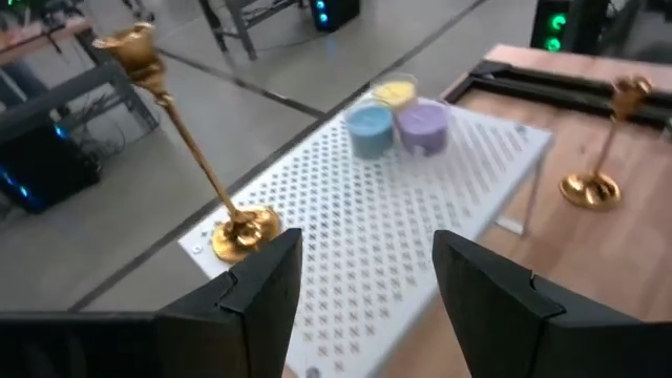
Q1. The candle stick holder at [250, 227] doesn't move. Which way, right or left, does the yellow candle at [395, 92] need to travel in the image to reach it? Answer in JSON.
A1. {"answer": "left"}

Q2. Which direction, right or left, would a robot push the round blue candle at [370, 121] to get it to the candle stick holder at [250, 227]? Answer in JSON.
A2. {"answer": "left"}

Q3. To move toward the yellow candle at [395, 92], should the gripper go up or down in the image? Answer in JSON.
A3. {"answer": "up"}

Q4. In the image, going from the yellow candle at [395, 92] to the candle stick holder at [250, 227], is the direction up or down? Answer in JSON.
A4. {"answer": "down"}

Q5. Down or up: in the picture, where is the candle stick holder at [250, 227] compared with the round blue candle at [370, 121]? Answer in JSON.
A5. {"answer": "down"}

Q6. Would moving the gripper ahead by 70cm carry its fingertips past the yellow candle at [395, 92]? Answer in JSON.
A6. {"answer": true}

